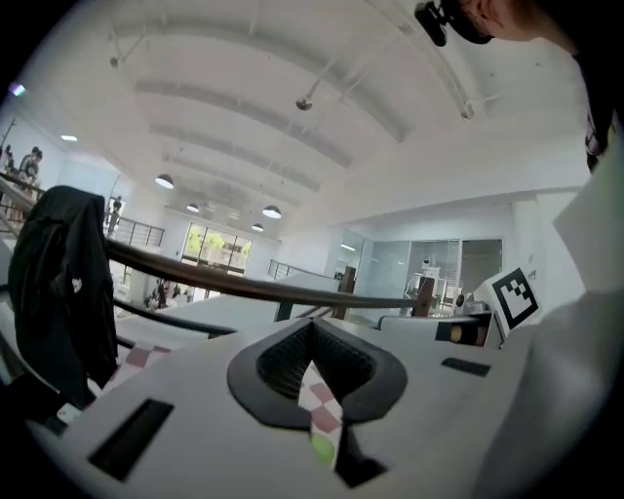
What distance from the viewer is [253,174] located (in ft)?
13.89

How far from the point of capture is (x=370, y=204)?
7.930 ft

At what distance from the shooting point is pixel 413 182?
1.73m

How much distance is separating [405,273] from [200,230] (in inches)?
294.24

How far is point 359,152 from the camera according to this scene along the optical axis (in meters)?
2.78

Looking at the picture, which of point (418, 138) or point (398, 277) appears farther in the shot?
point (398, 277)

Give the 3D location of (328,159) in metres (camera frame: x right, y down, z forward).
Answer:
(0.435, -2.115, 3.187)

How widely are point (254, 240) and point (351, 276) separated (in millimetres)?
4673

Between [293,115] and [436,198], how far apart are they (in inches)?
110.15

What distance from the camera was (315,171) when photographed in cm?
375.3

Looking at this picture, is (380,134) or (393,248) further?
(393,248)

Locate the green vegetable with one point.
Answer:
[324,447]

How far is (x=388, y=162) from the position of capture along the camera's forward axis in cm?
221.1

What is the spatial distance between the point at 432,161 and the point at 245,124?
357.9 centimetres

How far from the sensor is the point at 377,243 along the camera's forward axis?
430.7 cm

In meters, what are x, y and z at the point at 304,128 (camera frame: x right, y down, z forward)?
(-0.105, -2.447, 2.516)

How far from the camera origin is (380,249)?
4169 mm

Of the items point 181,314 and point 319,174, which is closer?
point 181,314
